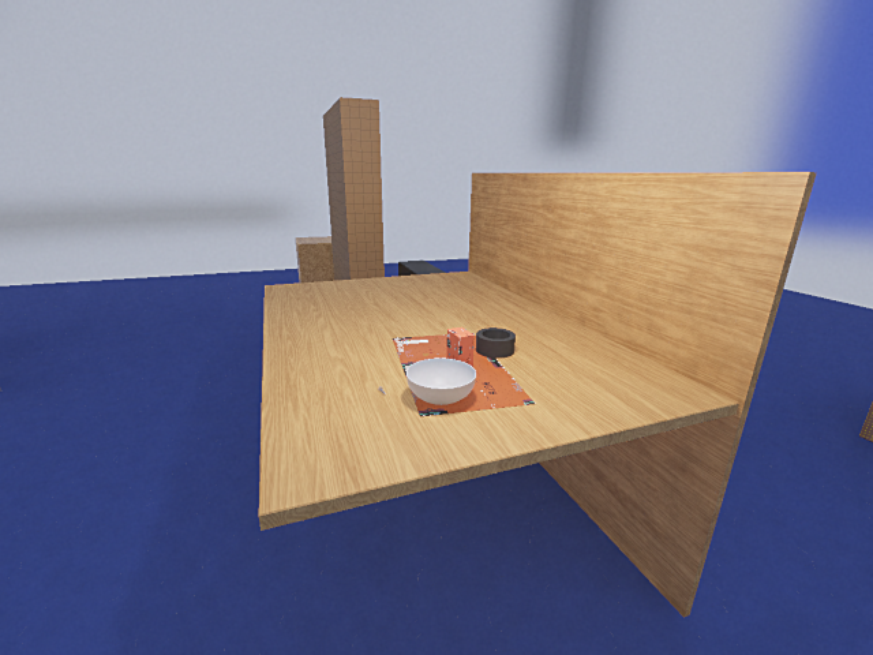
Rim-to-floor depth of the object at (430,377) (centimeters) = 5
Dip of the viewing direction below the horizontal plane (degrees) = 20
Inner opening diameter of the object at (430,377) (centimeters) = 15
